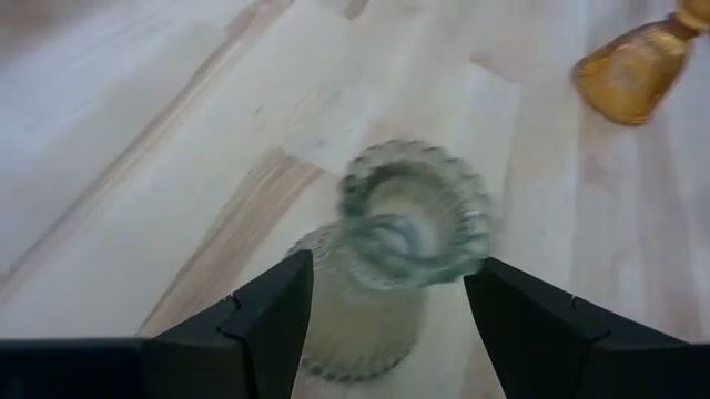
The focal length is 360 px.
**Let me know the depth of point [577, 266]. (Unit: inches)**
Its depth is about 7.0 inches.

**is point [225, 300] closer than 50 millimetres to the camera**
No.

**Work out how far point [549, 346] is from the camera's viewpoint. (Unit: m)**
Close to 0.067 metres.

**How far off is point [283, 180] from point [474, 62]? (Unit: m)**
About 0.154 metres apart.

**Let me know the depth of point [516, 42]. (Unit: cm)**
It's roughly 25.6 centimetres from the lens.

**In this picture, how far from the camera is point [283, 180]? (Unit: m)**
It's roughly 0.164 metres from the lens.

